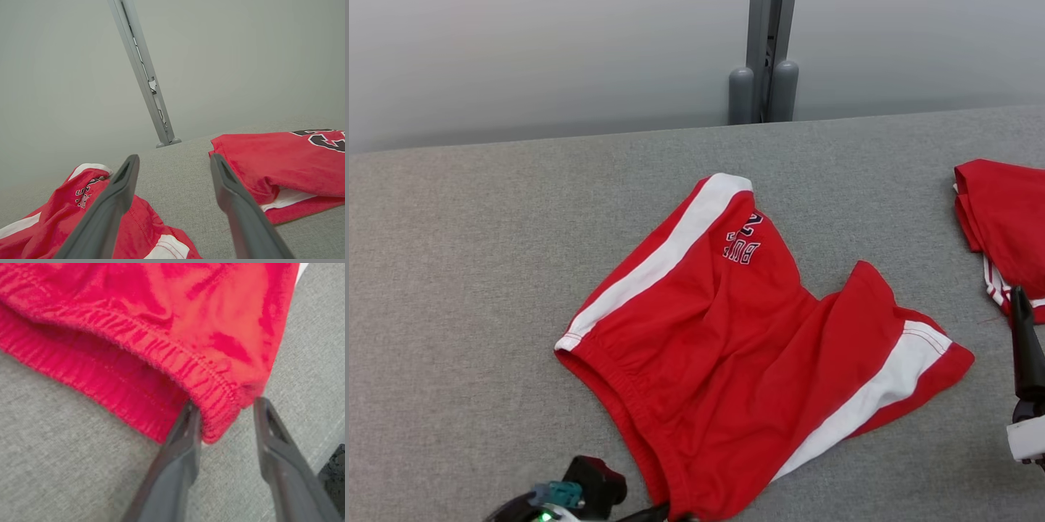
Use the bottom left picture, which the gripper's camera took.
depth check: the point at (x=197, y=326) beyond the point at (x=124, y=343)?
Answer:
Yep
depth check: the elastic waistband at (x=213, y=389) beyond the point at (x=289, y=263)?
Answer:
Nope
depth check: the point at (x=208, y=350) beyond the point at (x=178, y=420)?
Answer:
Yep
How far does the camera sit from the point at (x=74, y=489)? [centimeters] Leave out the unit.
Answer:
11.2
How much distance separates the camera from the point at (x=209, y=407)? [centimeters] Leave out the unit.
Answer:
9.9
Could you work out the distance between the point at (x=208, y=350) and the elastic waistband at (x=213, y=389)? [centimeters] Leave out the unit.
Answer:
2.6
